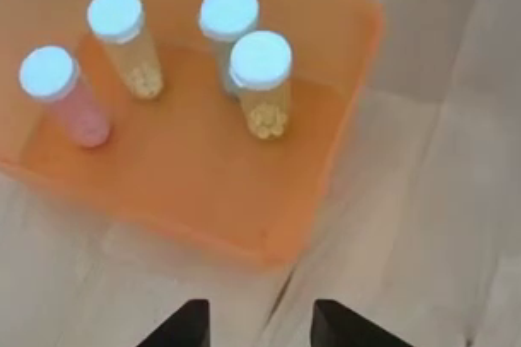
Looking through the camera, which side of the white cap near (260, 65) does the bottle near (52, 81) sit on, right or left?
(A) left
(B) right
A
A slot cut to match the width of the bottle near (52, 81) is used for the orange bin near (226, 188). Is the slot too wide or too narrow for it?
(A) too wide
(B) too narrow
B
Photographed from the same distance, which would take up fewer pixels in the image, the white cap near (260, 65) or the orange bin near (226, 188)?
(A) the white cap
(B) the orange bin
A
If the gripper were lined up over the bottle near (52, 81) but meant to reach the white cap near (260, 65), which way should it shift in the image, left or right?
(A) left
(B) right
B
